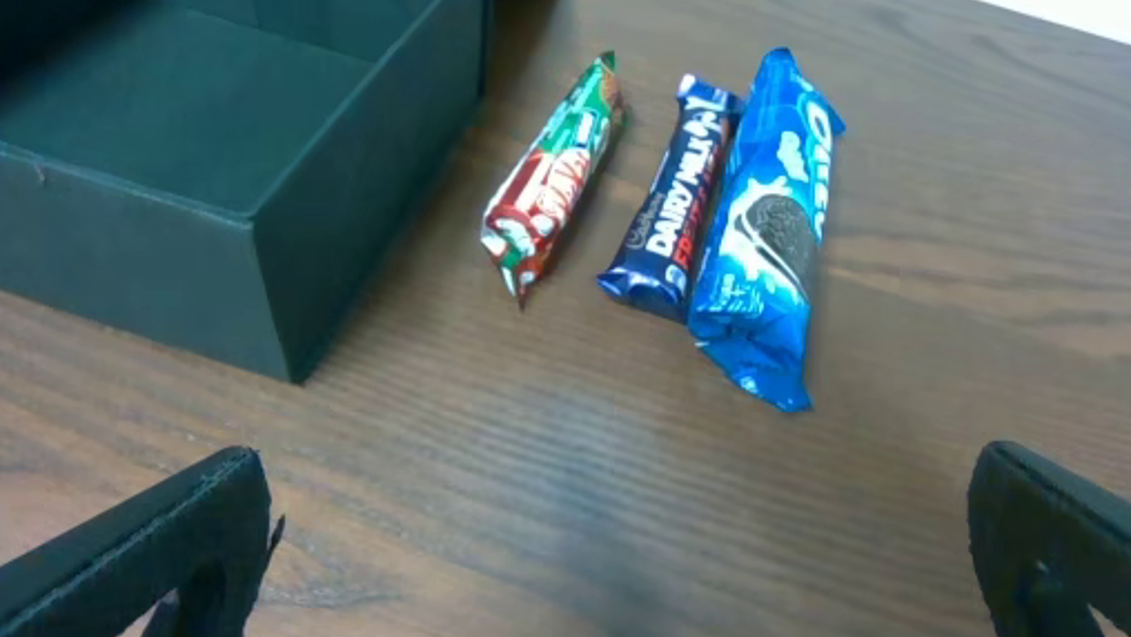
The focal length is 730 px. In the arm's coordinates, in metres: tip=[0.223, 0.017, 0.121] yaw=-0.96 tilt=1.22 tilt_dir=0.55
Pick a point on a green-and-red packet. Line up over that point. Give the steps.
Green-and-red packet: pixel (537, 197)
Spot straight below the gripper: below the picture
Error right in the picture ≈ -0.012 m
Error up in the picture ≈ 0.172 m
Picture right, in the arm's axes = (cos(yaw), sin(yaw)) = (cos(-0.96), sin(-0.96)) = (0.574, -0.819)
Picture up, in the arm's axes = (-sin(yaw), cos(yaw)) = (0.819, 0.574)
Move = error right × picture right + error up × picture up = -0.012 × (0.574, -0.819) + 0.172 × (0.819, 0.574) = (0.134, 0.109) m
New position = tip + move = (0.223, 0.017) + (0.134, 0.109) = (0.357, 0.126) m
Length of the move = √(0.134² + 0.109²) = 0.173 m
Lined up before moving (within 0.02 m)? 0.173 ≥ 0.02, so no
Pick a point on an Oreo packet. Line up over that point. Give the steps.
Oreo packet: pixel (751, 308)
Spot straight below the gripper: below the picture
Error right in the picture ≈ 0.064 m
Error up in the picture ≈ 0.116 m
Picture right, in the arm's axes = (cos(yaw), sin(yaw)) = (cos(-0.96), sin(-0.96)) = (0.574, -0.819)
Picture up, in the arm's axes = (-sin(yaw), cos(yaw)) = (0.819, 0.574)
Move = error right × picture right + error up × picture up = 0.064 × (0.574, -0.819) + 0.116 × (0.819, 0.574) = (0.132, 0.014) m
New position = tip + move = (0.223, 0.017) + (0.132, 0.014) = (0.355, 0.031) m
Length of the move = √(0.132² + 0.014²) = 0.133 m
Lined up before moving (within 0.02 m)? 0.133 ≥ 0.02, so no
